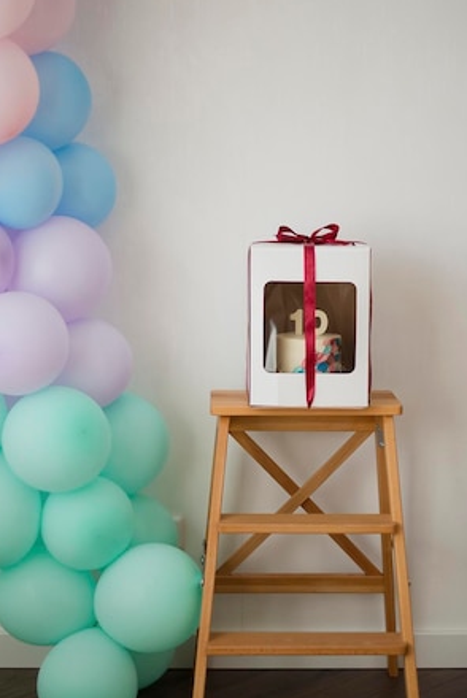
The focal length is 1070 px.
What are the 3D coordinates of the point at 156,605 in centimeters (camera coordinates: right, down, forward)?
(-16, 52, 218)

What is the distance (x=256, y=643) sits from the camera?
7.29ft

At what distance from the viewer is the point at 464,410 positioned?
8.67 ft

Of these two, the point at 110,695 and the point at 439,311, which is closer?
the point at 110,695

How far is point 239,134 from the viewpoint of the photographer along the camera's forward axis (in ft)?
8.43

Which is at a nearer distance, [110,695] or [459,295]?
[110,695]

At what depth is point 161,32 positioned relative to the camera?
2547 mm

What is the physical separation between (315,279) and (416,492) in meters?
0.74

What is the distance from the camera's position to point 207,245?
2594 mm

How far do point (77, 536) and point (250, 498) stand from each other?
0.60 meters

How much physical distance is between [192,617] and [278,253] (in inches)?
30.7

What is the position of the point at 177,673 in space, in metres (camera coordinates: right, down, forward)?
(-0.14, 0.80, 2.64)

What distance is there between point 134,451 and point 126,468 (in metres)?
0.04

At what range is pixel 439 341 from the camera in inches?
103

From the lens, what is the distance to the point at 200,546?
267 cm

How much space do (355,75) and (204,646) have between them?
4.47ft

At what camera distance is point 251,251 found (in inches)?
86.5

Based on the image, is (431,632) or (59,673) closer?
(59,673)

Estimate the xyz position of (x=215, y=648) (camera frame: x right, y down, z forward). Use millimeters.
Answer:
(-38, 616, 2206)

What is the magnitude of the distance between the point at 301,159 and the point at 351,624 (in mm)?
1157

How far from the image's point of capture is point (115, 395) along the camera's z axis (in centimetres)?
232
